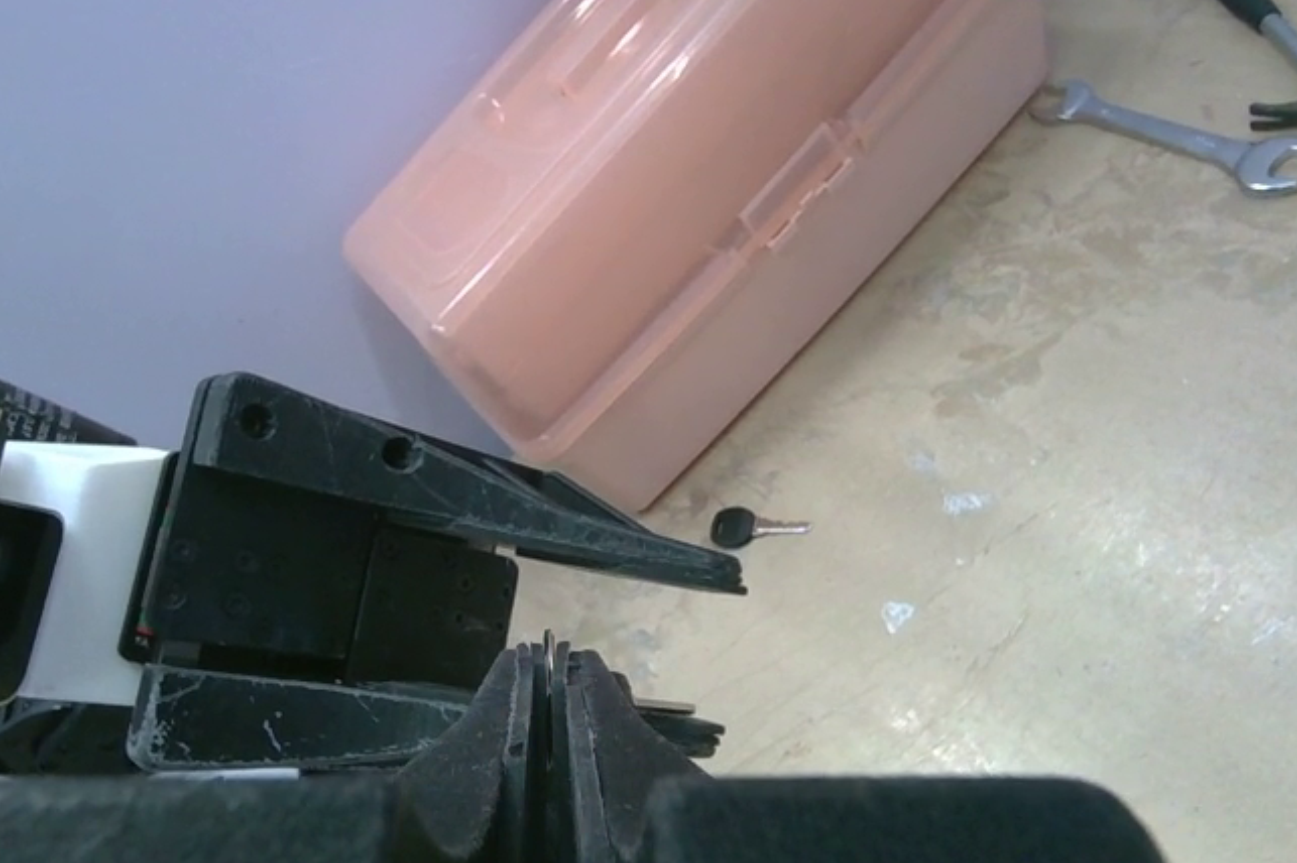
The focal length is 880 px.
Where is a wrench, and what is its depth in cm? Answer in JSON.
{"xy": [1251, 160], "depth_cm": 45.2}
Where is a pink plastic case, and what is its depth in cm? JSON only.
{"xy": [700, 150], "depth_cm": 45.8}
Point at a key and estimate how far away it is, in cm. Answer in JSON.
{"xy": [735, 527], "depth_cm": 53.6}
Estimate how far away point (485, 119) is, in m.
0.54
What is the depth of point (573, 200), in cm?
44.6
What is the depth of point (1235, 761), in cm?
34.0
